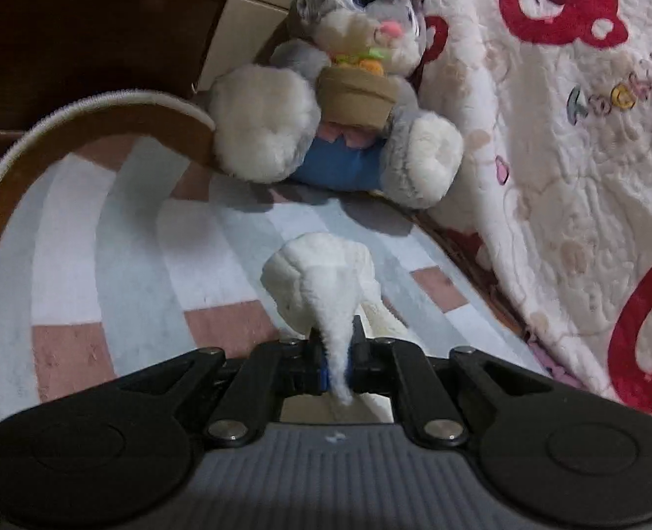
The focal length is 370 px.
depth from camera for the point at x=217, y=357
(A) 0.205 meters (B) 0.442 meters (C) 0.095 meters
(C)
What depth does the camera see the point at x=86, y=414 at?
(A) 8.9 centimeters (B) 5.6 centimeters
(B)
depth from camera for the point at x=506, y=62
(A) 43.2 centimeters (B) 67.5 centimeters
(A)
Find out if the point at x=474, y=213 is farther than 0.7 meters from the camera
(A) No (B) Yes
(A)
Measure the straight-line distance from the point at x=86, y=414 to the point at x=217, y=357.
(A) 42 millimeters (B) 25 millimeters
(A)
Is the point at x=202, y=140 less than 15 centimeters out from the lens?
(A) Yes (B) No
(B)
